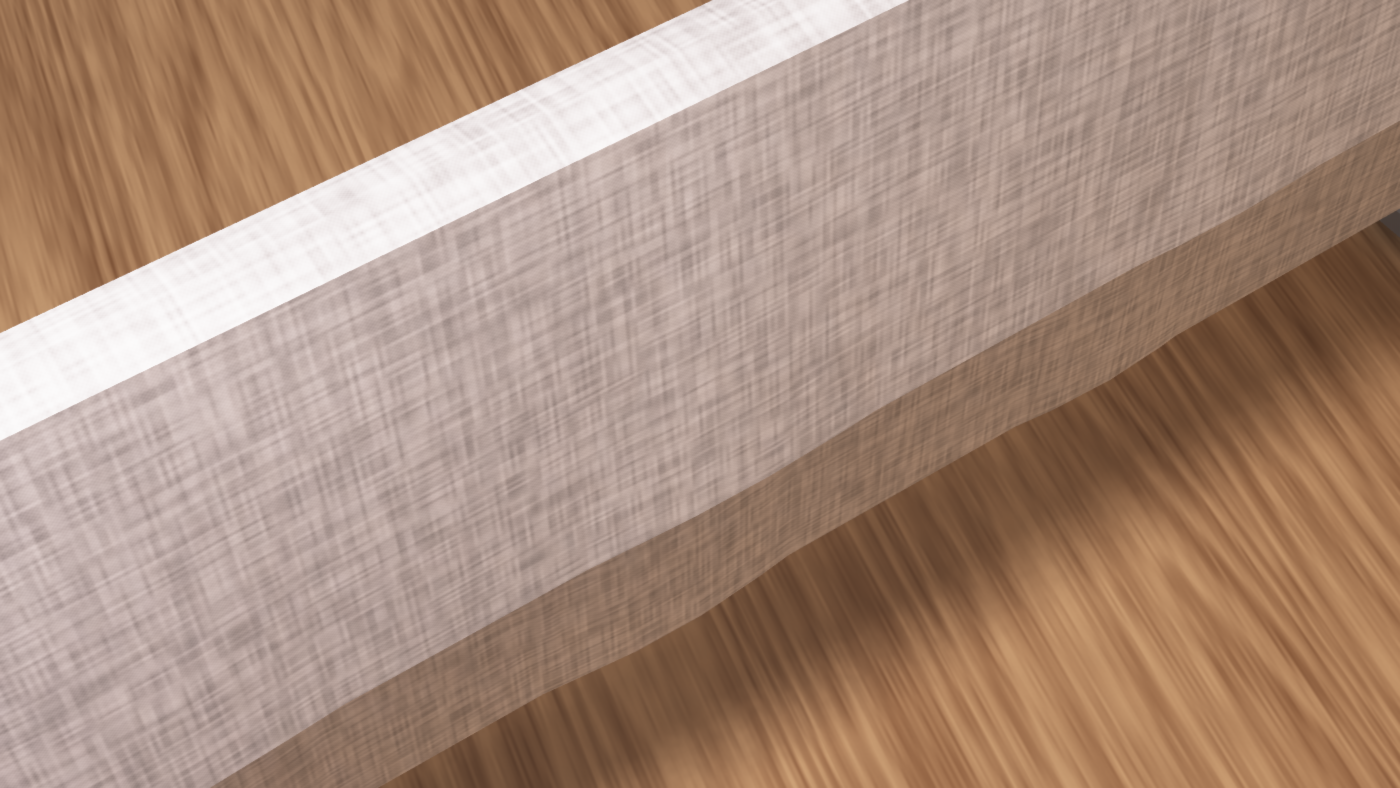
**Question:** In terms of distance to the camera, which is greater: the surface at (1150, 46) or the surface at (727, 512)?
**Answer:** The surface at (727, 512).

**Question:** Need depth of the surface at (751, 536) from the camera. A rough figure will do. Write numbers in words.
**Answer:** Forty-eight centimetres.

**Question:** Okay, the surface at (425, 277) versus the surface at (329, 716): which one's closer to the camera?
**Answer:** The surface at (425, 277).

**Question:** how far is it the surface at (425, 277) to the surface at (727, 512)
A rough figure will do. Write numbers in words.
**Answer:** Fifteen centimetres.

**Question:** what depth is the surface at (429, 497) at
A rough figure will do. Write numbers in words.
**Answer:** Thirty-six centimetres.

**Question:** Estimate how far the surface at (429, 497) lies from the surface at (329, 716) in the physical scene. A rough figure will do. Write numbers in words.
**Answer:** Nine centimetres.

